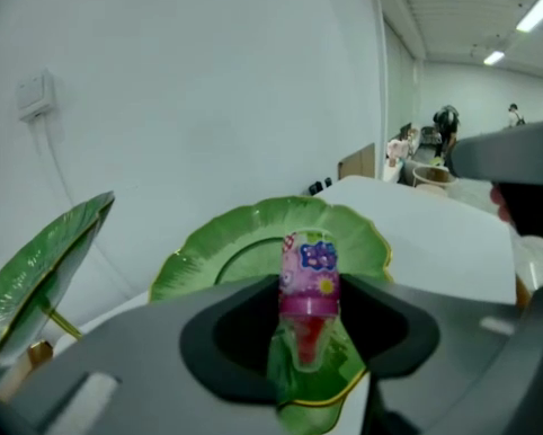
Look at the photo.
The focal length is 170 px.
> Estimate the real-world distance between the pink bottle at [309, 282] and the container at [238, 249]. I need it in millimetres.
109 mm.
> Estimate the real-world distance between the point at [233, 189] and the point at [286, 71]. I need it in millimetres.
481 mm.
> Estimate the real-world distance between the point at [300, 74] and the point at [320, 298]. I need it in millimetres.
764 mm.
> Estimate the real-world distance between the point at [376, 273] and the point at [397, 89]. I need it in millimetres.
3419 mm.
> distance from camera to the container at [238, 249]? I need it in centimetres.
18.5 cm.
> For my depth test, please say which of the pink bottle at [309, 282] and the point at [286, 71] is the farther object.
The point at [286, 71].
